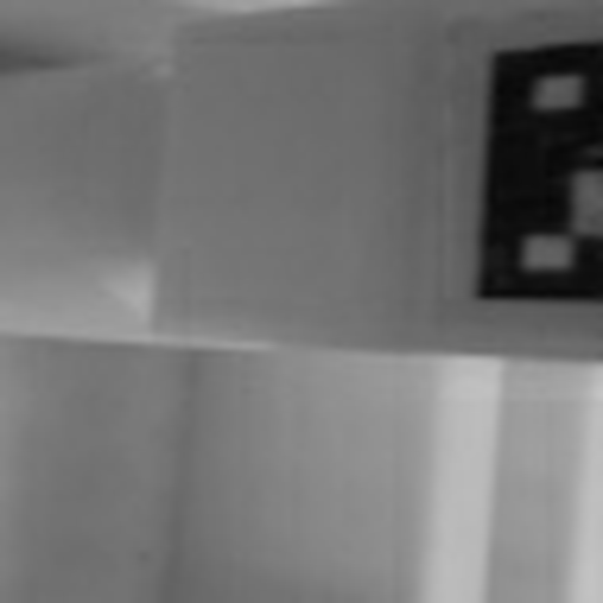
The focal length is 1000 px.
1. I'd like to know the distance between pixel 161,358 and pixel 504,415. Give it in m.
0.028 m
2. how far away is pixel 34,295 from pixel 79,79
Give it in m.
0.025 m
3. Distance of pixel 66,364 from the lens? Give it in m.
0.135 m
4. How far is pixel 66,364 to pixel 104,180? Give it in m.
0.038 m
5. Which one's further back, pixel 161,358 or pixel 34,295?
pixel 161,358
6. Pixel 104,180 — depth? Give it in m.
0.104 m
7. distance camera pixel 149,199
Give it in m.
0.102 m
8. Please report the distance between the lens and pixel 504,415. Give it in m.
0.134 m
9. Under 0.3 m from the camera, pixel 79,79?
yep
